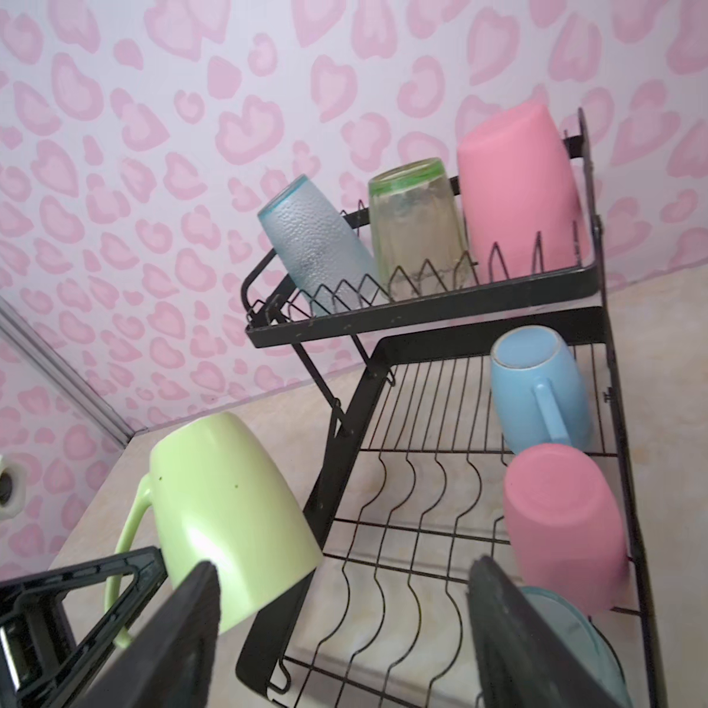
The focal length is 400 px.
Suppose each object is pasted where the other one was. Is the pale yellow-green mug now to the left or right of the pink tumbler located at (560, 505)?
right
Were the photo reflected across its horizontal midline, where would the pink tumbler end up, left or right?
right
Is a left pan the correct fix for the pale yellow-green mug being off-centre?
yes
